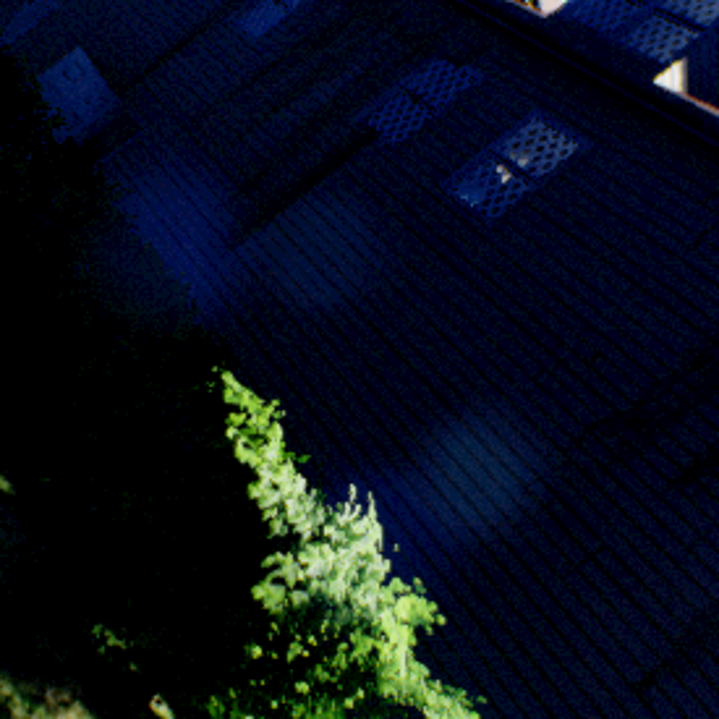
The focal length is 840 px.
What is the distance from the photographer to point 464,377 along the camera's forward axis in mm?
8983

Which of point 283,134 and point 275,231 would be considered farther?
point 283,134

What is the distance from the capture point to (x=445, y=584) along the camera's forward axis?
7.88m

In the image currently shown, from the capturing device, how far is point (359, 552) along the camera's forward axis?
416 cm

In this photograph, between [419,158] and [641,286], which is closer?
[641,286]

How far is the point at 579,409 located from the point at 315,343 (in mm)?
3200

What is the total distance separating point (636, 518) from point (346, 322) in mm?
3993

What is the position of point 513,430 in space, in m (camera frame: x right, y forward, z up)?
(1.56, 8.47, -0.71)

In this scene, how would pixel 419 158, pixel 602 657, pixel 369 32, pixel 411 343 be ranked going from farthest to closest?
1. pixel 369 32
2. pixel 419 158
3. pixel 411 343
4. pixel 602 657

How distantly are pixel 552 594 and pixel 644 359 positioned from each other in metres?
2.54

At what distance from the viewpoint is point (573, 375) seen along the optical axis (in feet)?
28.1

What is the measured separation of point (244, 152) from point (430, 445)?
5.75 m

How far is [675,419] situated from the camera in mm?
7968

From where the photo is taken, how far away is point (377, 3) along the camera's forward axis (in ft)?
42.4

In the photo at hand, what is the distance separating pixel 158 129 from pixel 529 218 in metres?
6.47

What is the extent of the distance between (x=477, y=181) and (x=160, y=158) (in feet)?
18.8

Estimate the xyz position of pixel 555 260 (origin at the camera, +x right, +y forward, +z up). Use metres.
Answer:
(2.18, 9.37, 1.10)

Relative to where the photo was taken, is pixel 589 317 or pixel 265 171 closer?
pixel 589 317

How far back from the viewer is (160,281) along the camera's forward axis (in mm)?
5582

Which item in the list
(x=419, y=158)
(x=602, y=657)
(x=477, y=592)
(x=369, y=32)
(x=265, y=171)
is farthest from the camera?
(x=369, y=32)

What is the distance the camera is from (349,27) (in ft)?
42.2

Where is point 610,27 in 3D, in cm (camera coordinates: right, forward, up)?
(370, 1254, 489)

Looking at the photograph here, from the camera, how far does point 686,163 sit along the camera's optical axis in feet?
31.0
